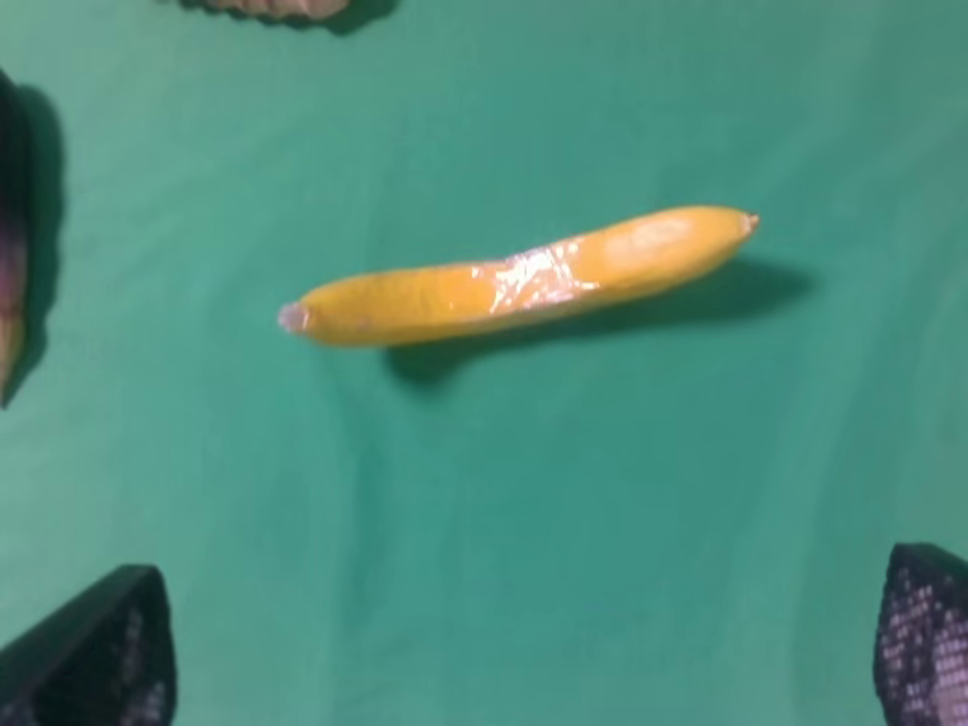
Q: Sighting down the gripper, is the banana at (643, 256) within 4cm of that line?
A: No
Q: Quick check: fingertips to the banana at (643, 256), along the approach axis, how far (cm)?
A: 24.7
